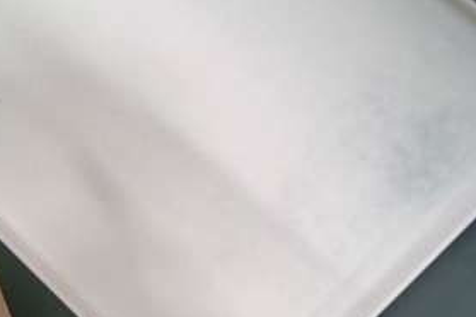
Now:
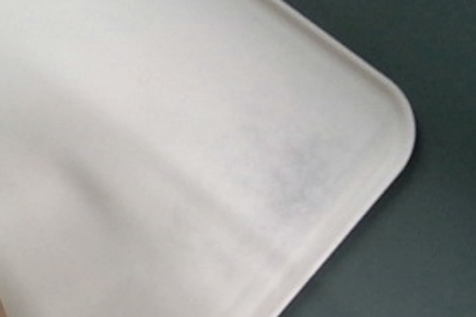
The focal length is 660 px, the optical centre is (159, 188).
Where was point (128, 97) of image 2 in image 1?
[237, 58]
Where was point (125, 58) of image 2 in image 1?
[235, 15]
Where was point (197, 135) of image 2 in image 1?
[311, 102]
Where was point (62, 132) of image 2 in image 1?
[161, 92]
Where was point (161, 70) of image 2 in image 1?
[274, 30]
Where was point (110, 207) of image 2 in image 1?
[211, 175]
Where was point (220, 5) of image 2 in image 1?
out of view
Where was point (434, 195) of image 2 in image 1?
out of view
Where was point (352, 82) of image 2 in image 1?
out of view
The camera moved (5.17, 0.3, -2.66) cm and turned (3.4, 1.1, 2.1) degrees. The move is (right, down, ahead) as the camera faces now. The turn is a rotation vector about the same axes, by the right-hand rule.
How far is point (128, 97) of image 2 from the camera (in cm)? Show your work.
In image 1: (237, 58)
Lens distortion: small
Corrected for the turn = (237, 58) rotated by (-3.4, -1.1, -2.1) degrees = (219, 96)
Parallax in x = 219 − 128 = 91 px
Pixels from centre = 219 − 159 = 60 px
Depth = (focal length × move right − pixels from centre × move ahead) ÷ parallax = (660 × 5.17 − 60 × (-2.66)) ÷ 91 = (3412.2 − (-159.6)) ÷ 91 = 3571.8 ÷ 91 = 39.3 cm
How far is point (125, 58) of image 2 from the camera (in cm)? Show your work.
In image 1: (235, 15)
Lens distortion: small
Corrected for the turn = (235, 15) rotated by (-3.4, -1.1, -2.1) degrees = (216, 54)
Parallax in x = 216 − 125 = 91 px
Pixels from centre = 216 − 159 = 57 px
Depth = (focal length × move right − pixels from centre × move ahead) ÷ parallax = (660 × 5.17 − 57 × (-2.66)) ÷ 91 = (3412.2 − (-151.62)) ÷ 91 = 3563.82 ÷ 91 = 39.2 cm
